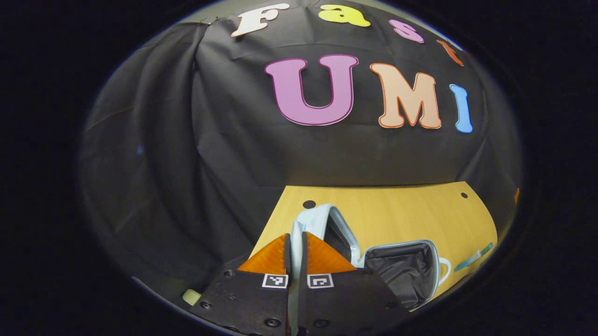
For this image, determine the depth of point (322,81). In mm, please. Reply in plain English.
The camera sees point (322,81) at a depth of 427 millimeters.
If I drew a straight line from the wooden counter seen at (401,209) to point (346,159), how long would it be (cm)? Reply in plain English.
A string stretched from the wooden counter seen at (401,209) to point (346,159) would measure 32.9 centimeters.
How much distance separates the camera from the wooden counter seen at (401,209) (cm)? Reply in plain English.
The estimated depth of the wooden counter seen at (401,209) from the camera is 47.3 centimeters.
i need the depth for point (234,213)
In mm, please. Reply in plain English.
From the lens, point (234,213) is about 761 millimeters away.
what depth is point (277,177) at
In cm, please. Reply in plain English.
Measured from the camera, point (277,177) is 69.5 centimeters away.
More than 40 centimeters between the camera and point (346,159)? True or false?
True
